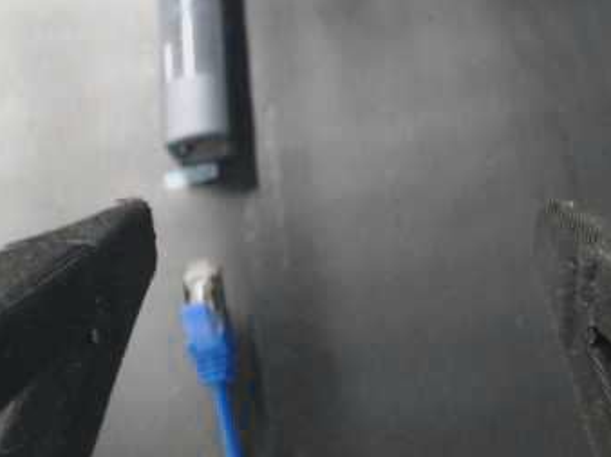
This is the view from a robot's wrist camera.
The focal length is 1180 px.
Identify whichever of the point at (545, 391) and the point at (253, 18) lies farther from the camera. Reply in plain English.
The point at (253, 18) is further.

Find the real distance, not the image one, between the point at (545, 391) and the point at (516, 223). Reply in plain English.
I'd say 0.05 m.

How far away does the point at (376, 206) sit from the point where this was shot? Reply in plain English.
0.37 m, roughly.

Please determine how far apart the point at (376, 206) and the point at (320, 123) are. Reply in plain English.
Straight line: 0.04 m.

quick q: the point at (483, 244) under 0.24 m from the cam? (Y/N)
N.

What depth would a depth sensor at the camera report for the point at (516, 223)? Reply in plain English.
0.36 m from the camera.

